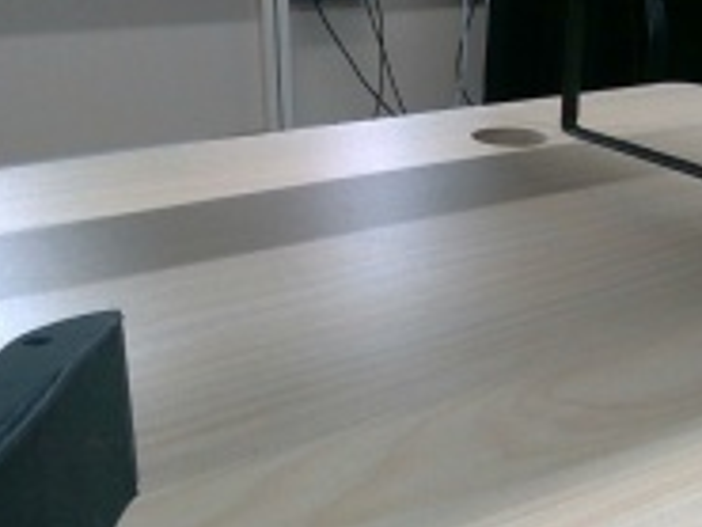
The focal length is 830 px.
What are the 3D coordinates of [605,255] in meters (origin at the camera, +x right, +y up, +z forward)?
(0.122, 0.003, 0.390)

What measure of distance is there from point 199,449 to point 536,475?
9.8 cm

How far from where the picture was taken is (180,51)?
1.478 metres

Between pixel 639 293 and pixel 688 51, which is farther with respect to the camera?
pixel 688 51

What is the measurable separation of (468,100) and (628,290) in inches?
60.08

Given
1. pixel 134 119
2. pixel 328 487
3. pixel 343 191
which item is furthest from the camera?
pixel 134 119

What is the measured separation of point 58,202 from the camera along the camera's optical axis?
1.499 feet

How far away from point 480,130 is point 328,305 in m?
0.337

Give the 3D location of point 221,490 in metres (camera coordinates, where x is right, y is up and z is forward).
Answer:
(-0.035, -0.062, 0.223)

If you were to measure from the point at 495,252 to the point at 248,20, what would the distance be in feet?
4.045

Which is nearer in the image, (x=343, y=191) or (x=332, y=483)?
(x=332, y=483)

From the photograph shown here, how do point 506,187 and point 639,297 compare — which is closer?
point 639,297

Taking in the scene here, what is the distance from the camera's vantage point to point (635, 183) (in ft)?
1.655

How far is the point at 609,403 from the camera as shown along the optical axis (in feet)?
0.864

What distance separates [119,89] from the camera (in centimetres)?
145.3

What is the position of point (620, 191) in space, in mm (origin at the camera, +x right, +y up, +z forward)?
(161, 43, 487)

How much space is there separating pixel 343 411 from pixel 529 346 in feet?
0.266

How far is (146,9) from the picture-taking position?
1428 mm

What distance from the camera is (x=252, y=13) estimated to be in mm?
1516

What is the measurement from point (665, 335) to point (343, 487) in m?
0.153

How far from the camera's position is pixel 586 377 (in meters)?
0.281

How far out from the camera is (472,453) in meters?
0.238

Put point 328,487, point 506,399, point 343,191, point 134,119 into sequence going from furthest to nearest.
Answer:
point 134,119, point 343,191, point 506,399, point 328,487
